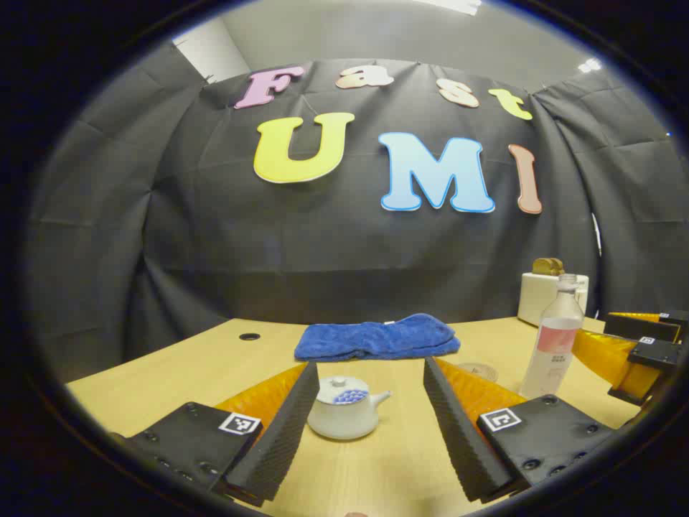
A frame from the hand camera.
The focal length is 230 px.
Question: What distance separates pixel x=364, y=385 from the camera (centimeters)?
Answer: about 21.1 cm

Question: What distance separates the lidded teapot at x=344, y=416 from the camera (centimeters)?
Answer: about 18.1 cm

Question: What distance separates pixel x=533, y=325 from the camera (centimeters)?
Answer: about 46.5 cm

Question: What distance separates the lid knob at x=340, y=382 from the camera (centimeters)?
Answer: about 20.8 cm

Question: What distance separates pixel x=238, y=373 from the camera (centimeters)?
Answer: about 34.6 cm

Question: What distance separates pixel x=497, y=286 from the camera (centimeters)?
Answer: about 62.5 cm

